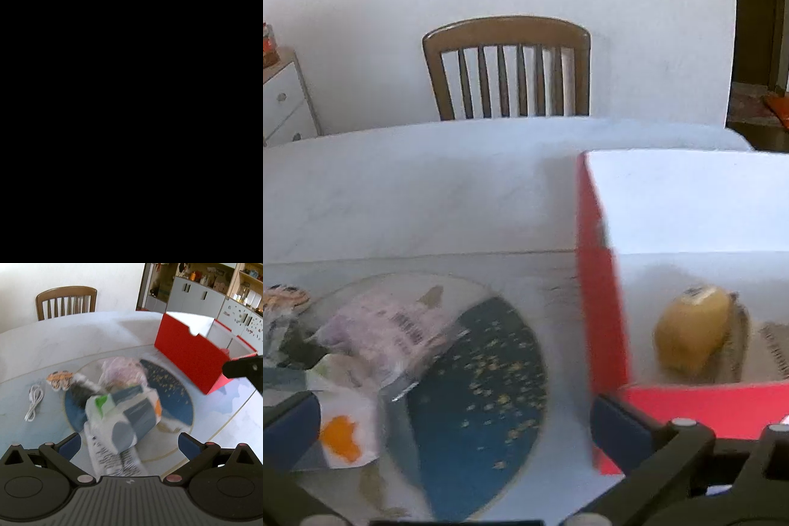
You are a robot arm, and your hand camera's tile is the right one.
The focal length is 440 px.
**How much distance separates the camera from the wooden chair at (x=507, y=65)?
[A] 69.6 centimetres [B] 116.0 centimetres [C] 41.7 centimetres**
[B] 116.0 centimetres

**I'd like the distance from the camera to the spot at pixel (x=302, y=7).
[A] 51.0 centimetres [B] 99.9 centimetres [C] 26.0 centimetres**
[B] 99.9 centimetres

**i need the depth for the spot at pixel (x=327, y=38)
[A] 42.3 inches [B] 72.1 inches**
[A] 42.3 inches

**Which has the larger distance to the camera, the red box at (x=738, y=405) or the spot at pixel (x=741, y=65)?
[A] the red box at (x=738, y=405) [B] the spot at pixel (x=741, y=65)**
[B] the spot at pixel (x=741, y=65)

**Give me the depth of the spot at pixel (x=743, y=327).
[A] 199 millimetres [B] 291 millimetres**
[B] 291 millimetres

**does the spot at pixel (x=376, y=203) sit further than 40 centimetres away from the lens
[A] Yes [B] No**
[A] Yes

